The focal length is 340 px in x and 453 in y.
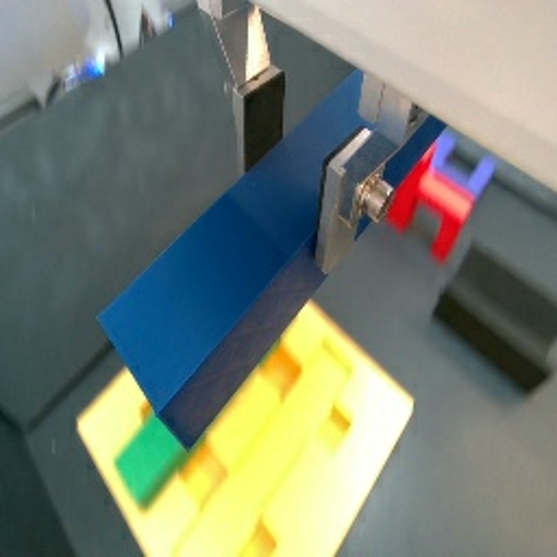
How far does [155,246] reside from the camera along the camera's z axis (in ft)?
1.448

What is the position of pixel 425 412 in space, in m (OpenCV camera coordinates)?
(0.168, 0.108, 0.372)

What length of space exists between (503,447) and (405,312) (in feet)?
0.479

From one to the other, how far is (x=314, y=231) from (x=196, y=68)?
0.391 m

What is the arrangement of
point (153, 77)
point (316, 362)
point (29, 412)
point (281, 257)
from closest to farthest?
point (281, 257) < point (316, 362) < point (29, 412) < point (153, 77)

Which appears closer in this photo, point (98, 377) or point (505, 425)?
point (505, 425)

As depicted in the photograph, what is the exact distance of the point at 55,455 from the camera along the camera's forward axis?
0.365 meters

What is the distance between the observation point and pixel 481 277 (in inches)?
16.70

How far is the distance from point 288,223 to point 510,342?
33.0cm

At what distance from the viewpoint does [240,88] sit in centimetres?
14.2

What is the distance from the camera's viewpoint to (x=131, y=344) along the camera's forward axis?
0.122m

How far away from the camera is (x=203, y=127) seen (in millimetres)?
468

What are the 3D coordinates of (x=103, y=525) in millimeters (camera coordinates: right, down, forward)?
(-166, 181, 333)

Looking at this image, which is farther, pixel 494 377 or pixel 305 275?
pixel 494 377

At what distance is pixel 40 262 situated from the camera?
374 millimetres

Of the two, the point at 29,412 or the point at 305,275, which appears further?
the point at 29,412

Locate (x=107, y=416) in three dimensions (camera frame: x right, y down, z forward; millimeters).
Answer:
(-159, 98, 327)

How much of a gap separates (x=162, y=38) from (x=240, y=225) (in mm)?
382

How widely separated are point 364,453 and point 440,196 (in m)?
0.259

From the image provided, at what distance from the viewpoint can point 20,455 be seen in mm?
350

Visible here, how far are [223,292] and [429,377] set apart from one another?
13.18 inches

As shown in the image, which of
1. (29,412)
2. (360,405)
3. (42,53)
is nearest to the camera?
(360,405)

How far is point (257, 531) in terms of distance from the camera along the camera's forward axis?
0.965 ft
